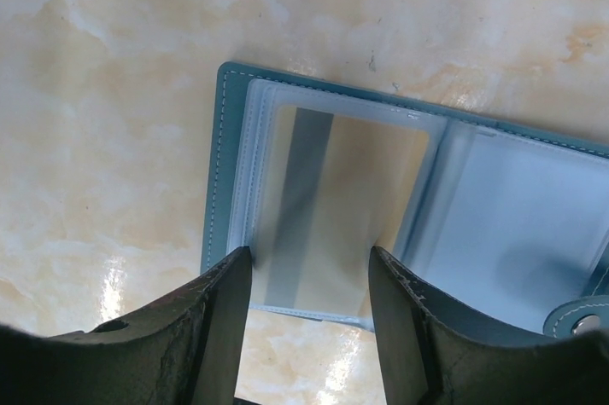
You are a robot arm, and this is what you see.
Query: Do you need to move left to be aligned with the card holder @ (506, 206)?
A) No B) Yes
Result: A)
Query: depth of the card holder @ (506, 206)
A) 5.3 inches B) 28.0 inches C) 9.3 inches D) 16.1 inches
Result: A)
